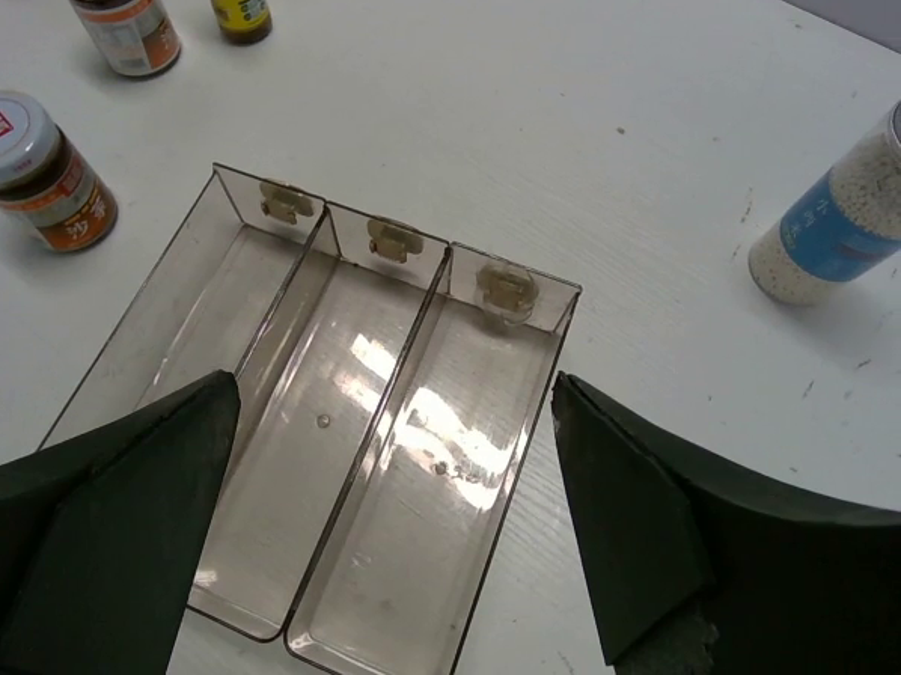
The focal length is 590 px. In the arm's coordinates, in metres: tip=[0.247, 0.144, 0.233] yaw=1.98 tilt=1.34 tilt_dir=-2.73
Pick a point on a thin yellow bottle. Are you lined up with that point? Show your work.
Thin yellow bottle: at (240, 5)
Where the gripper would land if it went straight down: (409, 515)
Error right in the picture ≈ -0.138 m
Error up in the picture ≈ 0.379 m
Picture right, in the arm's axes = (cos(yaw), sin(yaw)) = (cos(1.98), sin(1.98)) = (-0.398, 0.917)
Picture up, in the arm's axes = (-sin(yaw), cos(yaw)) = (-0.917, -0.398)
Move = error right * picture right + error up * picture up = -0.138 * (-0.398, 0.917) + 0.379 * (-0.917, -0.398) = (-0.293, -0.277) m
Target = tip + move = (0.247, 0.144) + (-0.293, -0.277) = (-0.046, -0.133) m
Distance to move = sqrt((-0.293)^2 + (-0.277)^2) = 0.403 m
Lined up (within 0.02 m)? 0.403 >= 0.02, so no
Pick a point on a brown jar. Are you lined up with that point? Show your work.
Brown jar: at (2, 140)
Where the gripper would land if it went straight down: (409, 515)
Error right in the picture ≈ -0.237 m
Error up in the picture ≈ 0.191 m
Picture right, in the arm's axes = (cos(yaw), sin(yaw)) = (cos(1.98), sin(1.98)) = (-0.398, 0.917)
Picture up, in the arm's axes = (-sin(yaw), cos(yaw)) = (-0.917, -0.398)
Move = error right * picture right + error up * picture up = -0.237 * (-0.398, 0.917) + 0.191 * (-0.917, -0.398) = (-0.081, -0.293) m
Target = tip + move = (0.247, 0.144) + (-0.081, -0.293) = (0.166, -0.149) m
Distance to move = sqrt((-0.081)^2 + (-0.293)^2) = 0.304 m
Lined up (within 0.02 m)? 0.304 >= 0.02, so no
